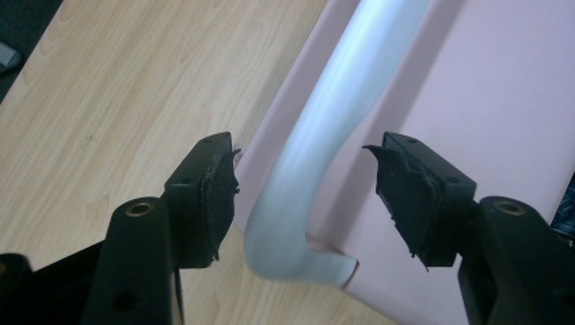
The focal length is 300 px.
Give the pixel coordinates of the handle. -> (326,127)
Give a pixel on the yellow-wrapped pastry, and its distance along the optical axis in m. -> not in frame
